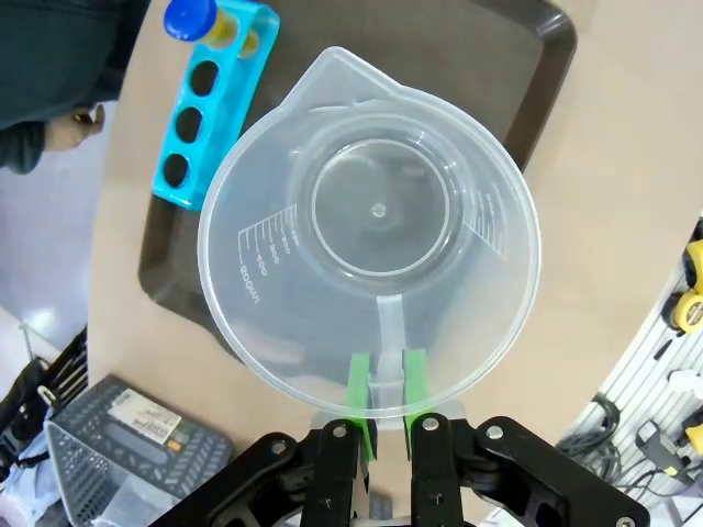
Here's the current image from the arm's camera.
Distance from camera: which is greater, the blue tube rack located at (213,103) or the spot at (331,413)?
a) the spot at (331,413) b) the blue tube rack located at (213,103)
b) the blue tube rack located at (213,103)
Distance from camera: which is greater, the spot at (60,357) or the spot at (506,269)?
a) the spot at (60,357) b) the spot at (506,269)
a) the spot at (60,357)
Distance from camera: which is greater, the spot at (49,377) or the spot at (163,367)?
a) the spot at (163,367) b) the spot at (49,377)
b) the spot at (49,377)
